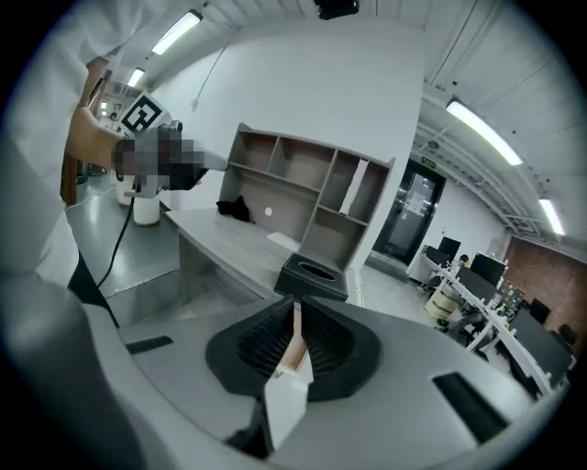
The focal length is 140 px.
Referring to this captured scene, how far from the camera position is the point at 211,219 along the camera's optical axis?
0.718 meters

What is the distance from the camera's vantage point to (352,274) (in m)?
0.720

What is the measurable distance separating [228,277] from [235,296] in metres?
0.167

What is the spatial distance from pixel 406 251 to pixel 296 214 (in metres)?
3.748

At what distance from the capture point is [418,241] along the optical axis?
114.47 inches

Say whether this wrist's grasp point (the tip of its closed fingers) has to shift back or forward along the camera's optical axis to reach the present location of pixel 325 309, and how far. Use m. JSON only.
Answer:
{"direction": "back", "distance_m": 0.024}

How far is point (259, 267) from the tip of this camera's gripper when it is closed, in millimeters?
418

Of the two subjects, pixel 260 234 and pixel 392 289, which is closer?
pixel 260 234

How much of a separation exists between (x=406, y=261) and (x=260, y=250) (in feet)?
13.380

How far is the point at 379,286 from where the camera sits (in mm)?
2362

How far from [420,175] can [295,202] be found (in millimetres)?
3748

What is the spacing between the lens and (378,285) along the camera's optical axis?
2378 mm

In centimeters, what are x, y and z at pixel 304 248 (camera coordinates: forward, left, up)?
(80.7, -4.4, -11.0)

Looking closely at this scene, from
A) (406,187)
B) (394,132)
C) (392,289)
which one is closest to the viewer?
(394,132)

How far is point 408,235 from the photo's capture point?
2993 millimetres

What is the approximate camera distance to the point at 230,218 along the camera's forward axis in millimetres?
836

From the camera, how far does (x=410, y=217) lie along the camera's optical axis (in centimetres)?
290.0

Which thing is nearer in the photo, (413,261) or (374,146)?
(374,146)

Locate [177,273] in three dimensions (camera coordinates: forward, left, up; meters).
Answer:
(0.759, 0.824, -0.301)

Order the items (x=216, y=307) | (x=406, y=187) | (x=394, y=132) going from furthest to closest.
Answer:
(x=406, y=187) > (x=216, y=307) > (x=394, y=132)

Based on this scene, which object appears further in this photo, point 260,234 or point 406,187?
point 406,187

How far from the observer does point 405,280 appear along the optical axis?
9.343ft

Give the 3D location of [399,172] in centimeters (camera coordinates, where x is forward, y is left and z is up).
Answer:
(59.5, -53.8, 30.1)

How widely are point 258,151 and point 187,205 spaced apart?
950 millimetres

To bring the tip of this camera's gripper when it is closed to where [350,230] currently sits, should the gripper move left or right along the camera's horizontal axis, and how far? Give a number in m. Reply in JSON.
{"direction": "right", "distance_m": 0.307}

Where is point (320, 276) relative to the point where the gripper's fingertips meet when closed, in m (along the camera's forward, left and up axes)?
(0.321, -0.084, -0.099)

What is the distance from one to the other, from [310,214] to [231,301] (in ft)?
2.419
